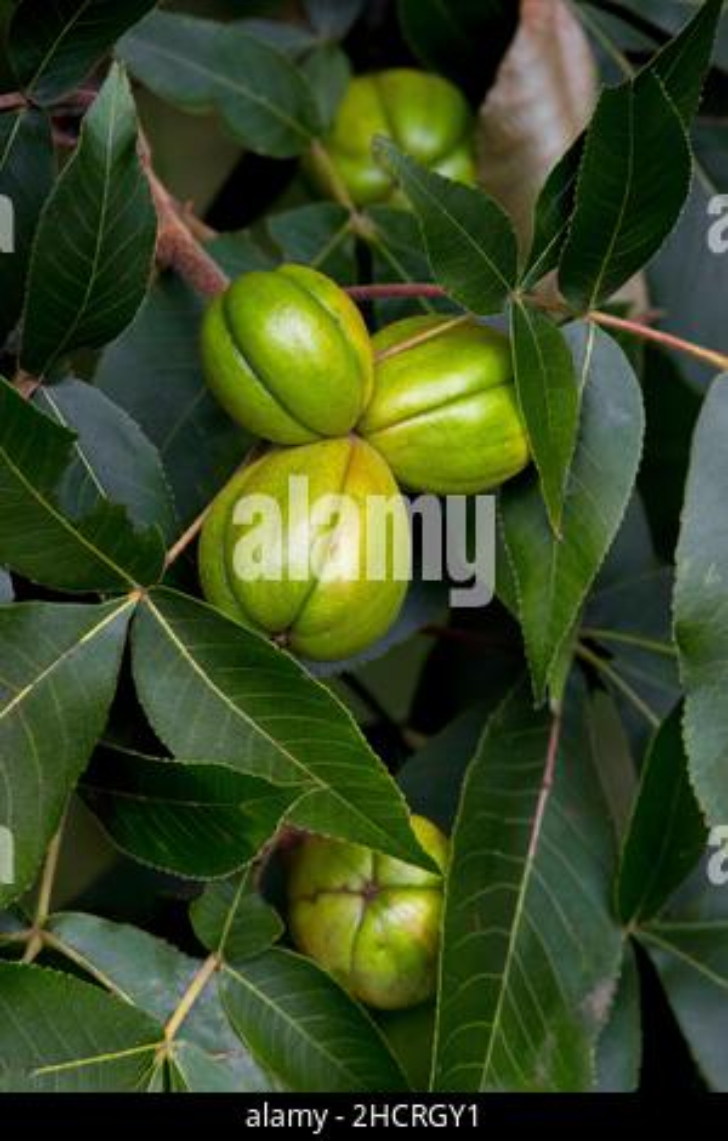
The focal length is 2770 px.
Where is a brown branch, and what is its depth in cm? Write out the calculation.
Position in the image: (180, 236)
Edges: (139, 137), (209, 294)
Apparent span = sqrt((209 - 139)**2 + (294 - 137)**2) = 172 px
Actual span ~ 3.5 cm
Depth = focal length * actual span / apparent span = 2770 * 3.5 / 172 = 56.4 cm
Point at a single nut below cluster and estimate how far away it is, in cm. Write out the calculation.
Position in the image: (370, 916)
Edges: (319, 836), (423, 1001)
Apparent span = sqrt((423 - 319)**2 + (1001 - 836)**2) = 195 px
Actual span ~ 3.8 cm
Depth = focal length * actual span / apparent span = 2770 * 3.8 / 195 = 54.0 cm
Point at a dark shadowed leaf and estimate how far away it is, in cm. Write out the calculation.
Position in the image: (525, 914)
Edges: (515, 1088), (525, 685)
Apparent span = sqrt((525 - 515)**2 + (1088 - 685)**2) = 403 px
Actual span ~ 7.9 cm
Depth = focal length * actual span / apparent span = 2770 * 7.9 / 403 = 54.3 cm
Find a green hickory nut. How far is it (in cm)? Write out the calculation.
Position in the image: (309, 549)
Edges: (309, 445), (311, 659)
Apparent span = sqrt((311 - 309)**2 + (659 - 445)**2) = 214 px
Actual span ~ 3.8 cm
Depth = focal length * actual span / apparent span = 2770 * 3.8 / 214 = 49.2 cm
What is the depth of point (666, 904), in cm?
56.7
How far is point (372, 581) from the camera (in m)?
0.492
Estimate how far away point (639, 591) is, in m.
0.619
